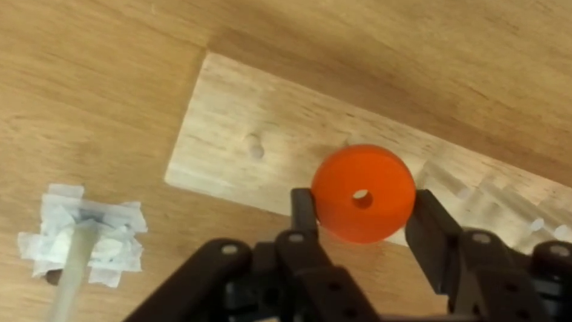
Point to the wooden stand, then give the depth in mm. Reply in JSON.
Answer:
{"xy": [302, 119], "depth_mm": 184}

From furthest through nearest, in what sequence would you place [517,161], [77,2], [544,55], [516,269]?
[517,161] > [544,55] > [77,2] > [516,269]

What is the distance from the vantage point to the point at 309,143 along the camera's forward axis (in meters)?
0.19

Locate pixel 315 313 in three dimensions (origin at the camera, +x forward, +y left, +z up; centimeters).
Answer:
(8.9, -0.6, -3.1)

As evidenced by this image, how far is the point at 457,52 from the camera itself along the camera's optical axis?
192 mm

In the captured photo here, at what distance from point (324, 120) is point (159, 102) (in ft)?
0.22

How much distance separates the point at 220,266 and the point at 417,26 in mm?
130

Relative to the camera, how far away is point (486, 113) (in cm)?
20.8

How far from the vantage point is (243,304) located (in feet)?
0.38

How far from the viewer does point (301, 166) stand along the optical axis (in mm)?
193

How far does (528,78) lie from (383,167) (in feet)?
0.33

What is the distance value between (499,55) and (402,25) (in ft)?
0.16

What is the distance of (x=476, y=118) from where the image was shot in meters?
0.21

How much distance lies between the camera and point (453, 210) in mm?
218

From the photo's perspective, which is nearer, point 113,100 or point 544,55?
point 113,100

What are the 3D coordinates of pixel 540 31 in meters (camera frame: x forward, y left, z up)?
(0.198, -0.112, 0.057)

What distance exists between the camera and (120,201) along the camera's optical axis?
18.1 cm

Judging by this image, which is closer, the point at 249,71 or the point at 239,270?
the point at 239,270
